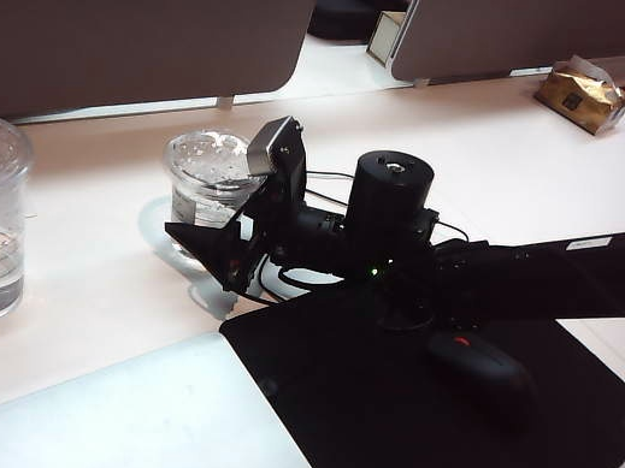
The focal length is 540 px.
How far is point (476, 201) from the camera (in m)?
0.751
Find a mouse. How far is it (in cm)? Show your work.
Location: (493, 379)
Endpoints: (466, 398), (504, 351)
Size in the image = √((504 - 466)² + (398 - 351)²) = 60 px
True size ≈ 5.7 cm
Depth = focal length · true size / size in the image = 540 · 5.7 / 60 = 51.3 cm
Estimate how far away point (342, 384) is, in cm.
48.2
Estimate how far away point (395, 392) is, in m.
0.490
